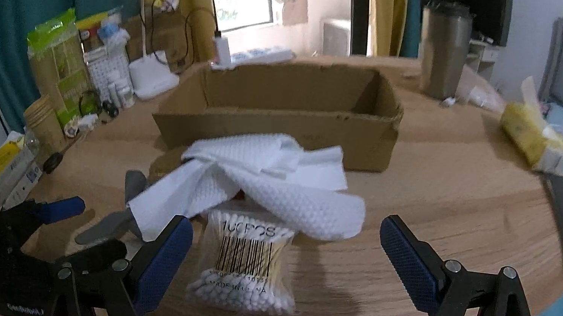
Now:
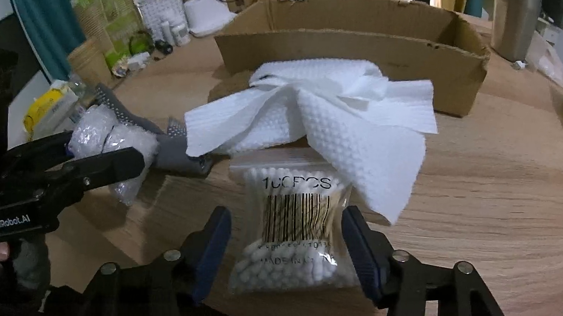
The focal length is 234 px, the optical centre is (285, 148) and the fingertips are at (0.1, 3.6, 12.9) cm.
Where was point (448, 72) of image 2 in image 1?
[359, 137]
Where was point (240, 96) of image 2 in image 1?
[175, 177]
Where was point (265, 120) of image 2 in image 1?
[202, 189]
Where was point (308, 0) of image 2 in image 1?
[238, 69]
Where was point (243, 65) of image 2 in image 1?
[179, 141]
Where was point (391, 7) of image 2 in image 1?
[314, 72]
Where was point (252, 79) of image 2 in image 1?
[184, 157]
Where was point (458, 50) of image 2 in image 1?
[367, 118]
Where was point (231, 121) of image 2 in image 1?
[171, 201]
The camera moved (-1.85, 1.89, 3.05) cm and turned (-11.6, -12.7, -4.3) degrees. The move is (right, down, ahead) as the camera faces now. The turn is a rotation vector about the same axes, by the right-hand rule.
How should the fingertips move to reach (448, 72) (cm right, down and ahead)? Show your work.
In image 1: (359, 137)
Lens distortion: too large to triangulate
Estimated depth ≈ 14.1 cm
Right of the camera ≈ 12.6 cm
Down from the camera ≈ -5.9 cm
Offset = (right, down, depth) - fingertips = (12.6, -5.9, 14.1) - (0.1, 3.6, 12.9) = (12.5, -9.5, 1.2) cm
Between the fingers? no
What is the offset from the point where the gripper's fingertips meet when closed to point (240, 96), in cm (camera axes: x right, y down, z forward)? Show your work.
In image 1: (175, 177)
Lens distortion: too large to triangulate
Estimated depth ≈ 16.8 cm
Right of the camera ≈ -3.4 cm
Down from the camera ≈ -3.9 cm
Offset = (right, down, depth) - fingertips = (-3.4, -3.9, 16.8) - (0.1, 3.6, 12.9) = (-3.5, -7.5, 3.9) cm
Between the fingers? no
